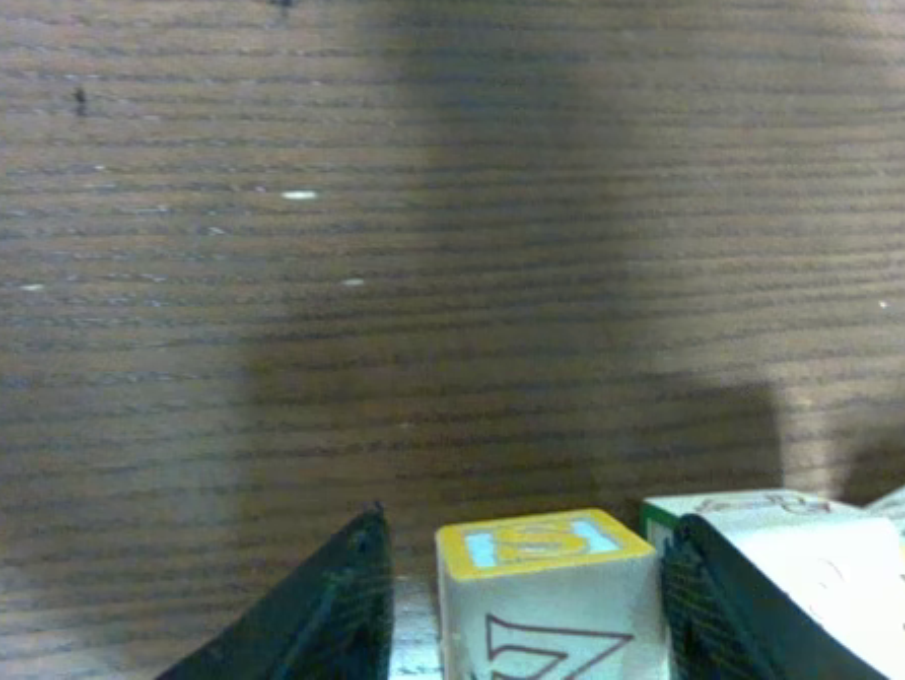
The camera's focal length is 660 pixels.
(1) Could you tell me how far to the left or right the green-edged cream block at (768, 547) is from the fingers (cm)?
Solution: right 3.5
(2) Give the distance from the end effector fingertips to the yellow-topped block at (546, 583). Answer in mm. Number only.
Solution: 15
